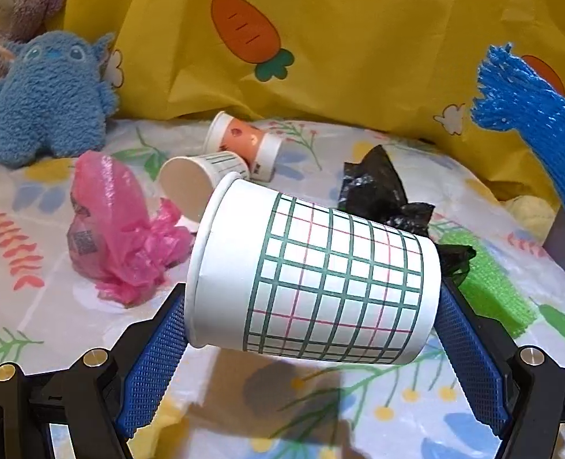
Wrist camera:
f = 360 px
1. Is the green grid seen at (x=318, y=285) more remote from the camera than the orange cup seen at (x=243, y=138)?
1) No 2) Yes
1
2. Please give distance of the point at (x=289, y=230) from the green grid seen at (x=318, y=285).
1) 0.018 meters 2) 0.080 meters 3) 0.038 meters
1
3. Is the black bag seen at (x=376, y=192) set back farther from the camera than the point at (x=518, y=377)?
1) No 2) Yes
2
